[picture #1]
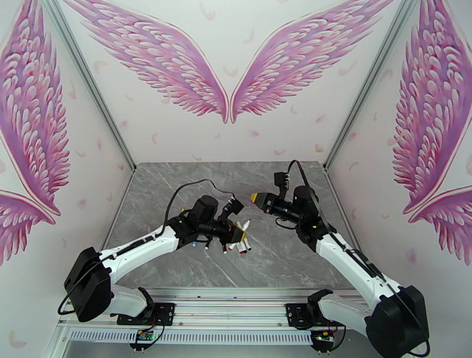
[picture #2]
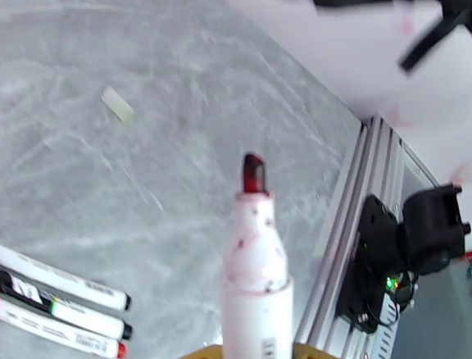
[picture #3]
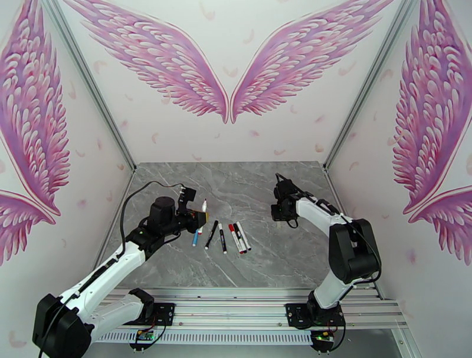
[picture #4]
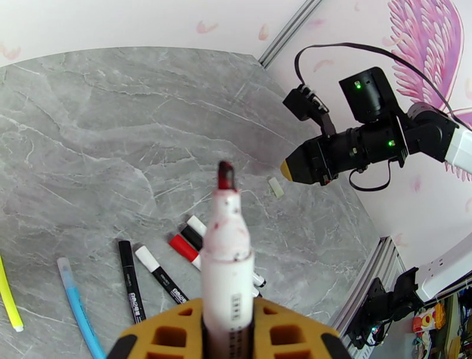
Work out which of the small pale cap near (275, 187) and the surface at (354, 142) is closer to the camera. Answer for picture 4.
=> the surface at (354, 142)
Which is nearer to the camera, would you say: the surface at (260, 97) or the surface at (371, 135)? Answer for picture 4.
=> the surface at (371, 135)
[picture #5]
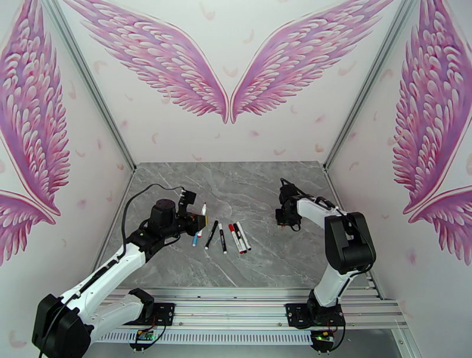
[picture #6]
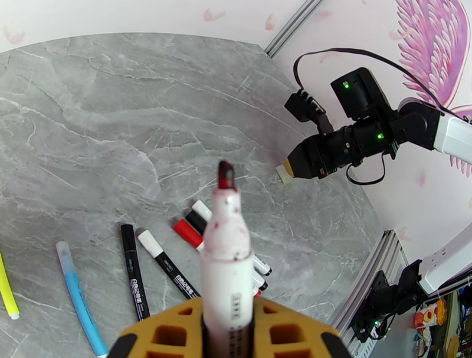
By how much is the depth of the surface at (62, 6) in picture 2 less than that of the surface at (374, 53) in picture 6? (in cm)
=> 20.6 cm
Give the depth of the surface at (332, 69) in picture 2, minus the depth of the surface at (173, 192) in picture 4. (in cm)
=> 23.7 cm
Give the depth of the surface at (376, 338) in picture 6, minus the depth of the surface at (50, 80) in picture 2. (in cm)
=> 8.5 cm
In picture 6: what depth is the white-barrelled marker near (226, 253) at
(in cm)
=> 6.2 cm
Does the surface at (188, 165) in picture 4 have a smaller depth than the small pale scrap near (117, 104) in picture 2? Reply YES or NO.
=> NO
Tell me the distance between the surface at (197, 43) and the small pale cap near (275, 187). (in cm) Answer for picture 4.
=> 43.8 cm
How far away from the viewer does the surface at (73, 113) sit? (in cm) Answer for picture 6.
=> 29.3 cm
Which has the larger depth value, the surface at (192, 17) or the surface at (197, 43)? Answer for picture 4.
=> the surface at (197, 43)
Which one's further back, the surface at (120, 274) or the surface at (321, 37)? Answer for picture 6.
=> the surface at (321, 37)
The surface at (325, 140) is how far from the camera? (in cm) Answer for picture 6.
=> 36.4 cm
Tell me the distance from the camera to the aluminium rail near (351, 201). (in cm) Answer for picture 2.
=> 45.8 cm
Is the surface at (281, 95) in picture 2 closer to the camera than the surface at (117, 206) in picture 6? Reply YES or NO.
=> NO
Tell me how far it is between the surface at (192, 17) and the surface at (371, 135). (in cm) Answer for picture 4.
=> 48.5 cm
